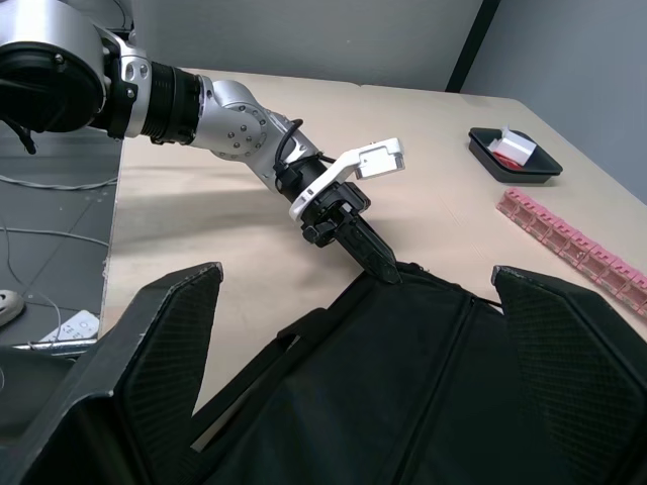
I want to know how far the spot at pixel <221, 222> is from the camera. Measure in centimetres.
I'd say 39.6 centimetres.
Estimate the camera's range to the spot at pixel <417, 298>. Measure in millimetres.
Its depth is about 363 millimetres.
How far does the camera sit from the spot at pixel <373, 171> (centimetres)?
32.9 centimetres or so.
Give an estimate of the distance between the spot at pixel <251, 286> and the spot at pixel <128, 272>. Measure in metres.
Roughly 0.101 metres.
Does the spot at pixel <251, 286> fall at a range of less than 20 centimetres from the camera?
Nope.
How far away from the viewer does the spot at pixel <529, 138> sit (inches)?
Looks like 25.5 inches.
